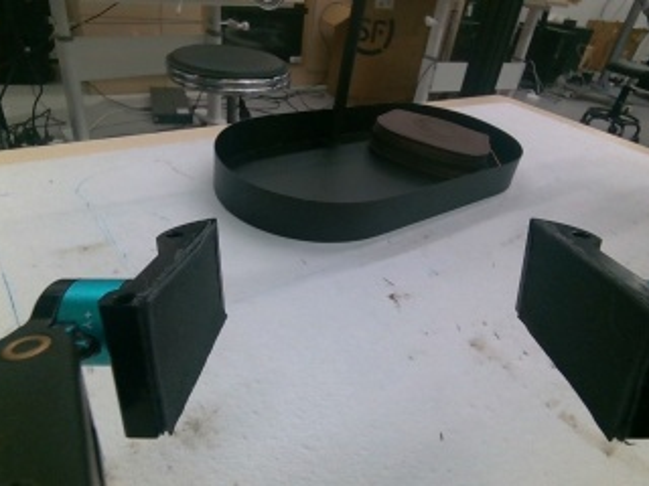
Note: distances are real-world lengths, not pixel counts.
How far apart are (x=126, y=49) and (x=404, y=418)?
5.869 ft

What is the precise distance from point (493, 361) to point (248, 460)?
0.128 m

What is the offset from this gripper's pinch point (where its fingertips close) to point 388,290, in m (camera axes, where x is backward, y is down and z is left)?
(-0.143, 0.020, -0.026)

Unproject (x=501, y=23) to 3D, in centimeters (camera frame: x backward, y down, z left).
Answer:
(-127.6, -64.7, -52.2)

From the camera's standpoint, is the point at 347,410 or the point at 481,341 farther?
the point at 481,341

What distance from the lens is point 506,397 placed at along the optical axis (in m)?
0.202

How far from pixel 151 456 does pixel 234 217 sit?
0.554ft

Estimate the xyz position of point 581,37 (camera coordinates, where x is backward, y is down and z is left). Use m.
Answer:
(-3.597, -1.715, -2.137)

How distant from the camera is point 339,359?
0.209 meters

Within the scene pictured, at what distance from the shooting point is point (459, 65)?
7.313ft

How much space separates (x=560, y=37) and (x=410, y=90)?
1715 mm

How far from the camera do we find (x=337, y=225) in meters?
0.283

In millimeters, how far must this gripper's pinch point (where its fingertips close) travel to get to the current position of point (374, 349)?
114

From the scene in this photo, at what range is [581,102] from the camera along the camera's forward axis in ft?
11.269

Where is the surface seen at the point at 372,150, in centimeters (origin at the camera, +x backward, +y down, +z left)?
(-43.0, -9.0, -4.7)

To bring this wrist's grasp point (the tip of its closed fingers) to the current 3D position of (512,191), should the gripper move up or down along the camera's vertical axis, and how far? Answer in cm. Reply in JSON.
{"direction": "up", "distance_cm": 5.4}

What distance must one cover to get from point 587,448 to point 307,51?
9.579 feet

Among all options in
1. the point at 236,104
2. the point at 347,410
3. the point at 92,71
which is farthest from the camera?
the point at 92,71

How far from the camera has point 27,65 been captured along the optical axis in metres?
2.271

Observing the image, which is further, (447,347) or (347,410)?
(447,347)

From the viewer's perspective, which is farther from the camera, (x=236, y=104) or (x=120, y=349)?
(x=236, y=104)

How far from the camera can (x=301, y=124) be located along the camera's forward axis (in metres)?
0.402

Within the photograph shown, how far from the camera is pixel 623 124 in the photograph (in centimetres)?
278.8

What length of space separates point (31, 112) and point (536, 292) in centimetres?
216.6

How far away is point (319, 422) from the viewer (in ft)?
0.592

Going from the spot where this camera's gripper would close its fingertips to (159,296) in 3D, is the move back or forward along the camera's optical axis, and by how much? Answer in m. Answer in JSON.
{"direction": "back", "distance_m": 0.043}

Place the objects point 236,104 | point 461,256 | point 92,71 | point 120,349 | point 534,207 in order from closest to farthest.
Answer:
1. point 120,349
2. point 461,256
3. point 534,207
4. point 236,104
5. point 92,71
